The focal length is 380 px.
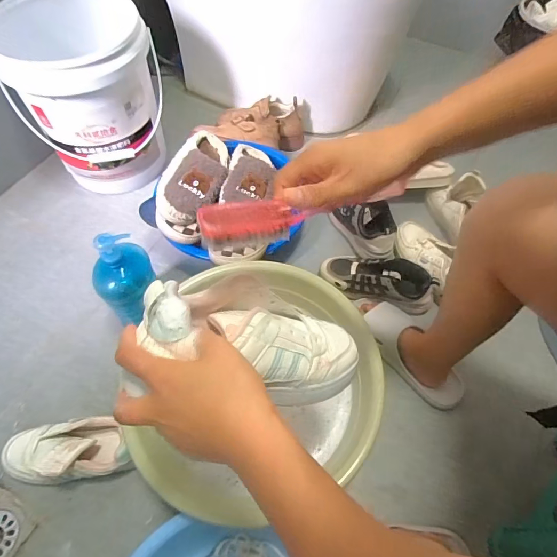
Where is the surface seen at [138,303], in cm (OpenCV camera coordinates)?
(-25.2, 4.5, 69.2)

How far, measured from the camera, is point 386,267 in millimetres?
804

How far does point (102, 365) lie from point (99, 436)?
0.141m

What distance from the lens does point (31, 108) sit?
775mm

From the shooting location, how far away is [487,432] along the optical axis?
704 millimetres

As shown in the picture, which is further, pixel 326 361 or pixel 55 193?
pixel 55 193

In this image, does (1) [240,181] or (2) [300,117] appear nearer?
(1) [240,181]

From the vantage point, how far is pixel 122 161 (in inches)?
34.69

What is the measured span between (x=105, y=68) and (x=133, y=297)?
44.7 centimetres

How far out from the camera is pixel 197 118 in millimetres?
1156

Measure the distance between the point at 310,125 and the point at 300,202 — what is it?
2.779ft

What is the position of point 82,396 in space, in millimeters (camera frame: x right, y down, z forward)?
(-370, 223, 727)

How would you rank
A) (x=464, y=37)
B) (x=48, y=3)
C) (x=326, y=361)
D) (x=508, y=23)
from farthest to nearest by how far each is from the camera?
(x=464, y=37)
(x=508, y=23)
(x=48, y=3)
(x=326, y=361)

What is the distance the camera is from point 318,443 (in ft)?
2.025

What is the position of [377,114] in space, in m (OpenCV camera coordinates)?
(0.285, -0.470, 1.106)

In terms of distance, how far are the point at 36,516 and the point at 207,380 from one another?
0.601 meters

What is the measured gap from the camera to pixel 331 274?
0.822 metres

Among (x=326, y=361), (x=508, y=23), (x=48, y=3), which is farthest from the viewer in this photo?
(x=508, y=23)

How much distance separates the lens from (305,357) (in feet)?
1.202

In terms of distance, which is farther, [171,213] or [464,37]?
[464,37]

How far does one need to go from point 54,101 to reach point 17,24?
0.314 meters

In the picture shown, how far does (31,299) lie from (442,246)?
88.9cm

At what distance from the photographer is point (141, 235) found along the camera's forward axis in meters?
0.929
